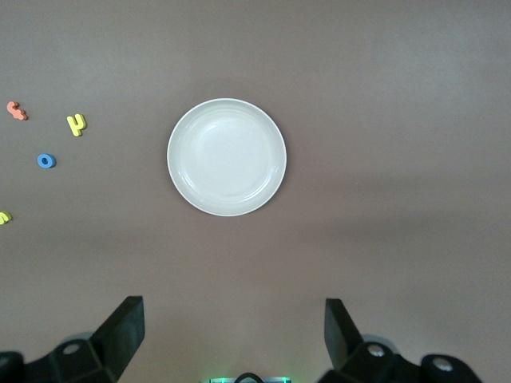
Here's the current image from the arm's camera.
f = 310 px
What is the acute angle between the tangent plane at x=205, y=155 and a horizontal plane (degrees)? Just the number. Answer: 3
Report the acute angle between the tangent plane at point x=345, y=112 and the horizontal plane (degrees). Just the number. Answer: 0
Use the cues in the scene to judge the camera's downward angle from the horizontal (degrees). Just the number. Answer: 76
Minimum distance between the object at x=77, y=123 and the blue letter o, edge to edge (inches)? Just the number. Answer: 2
